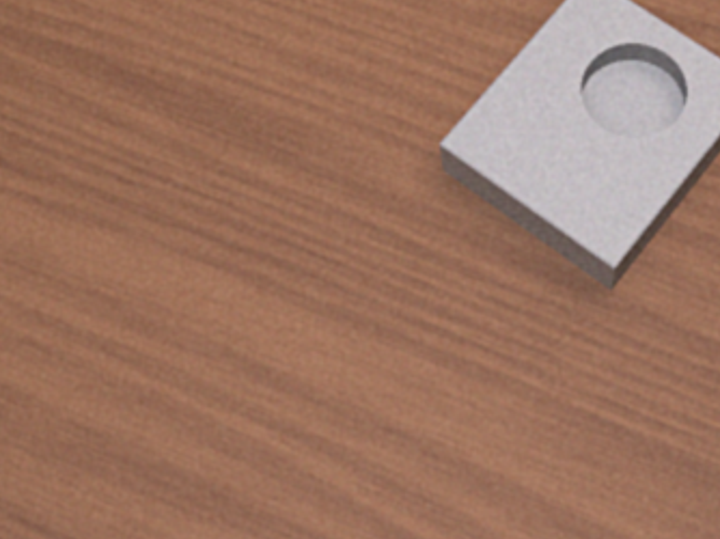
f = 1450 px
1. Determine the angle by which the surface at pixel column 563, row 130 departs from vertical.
90 deg
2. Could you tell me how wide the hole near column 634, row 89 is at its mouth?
27 mm
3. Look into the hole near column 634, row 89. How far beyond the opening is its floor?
9 mm
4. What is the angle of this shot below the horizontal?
69 deg
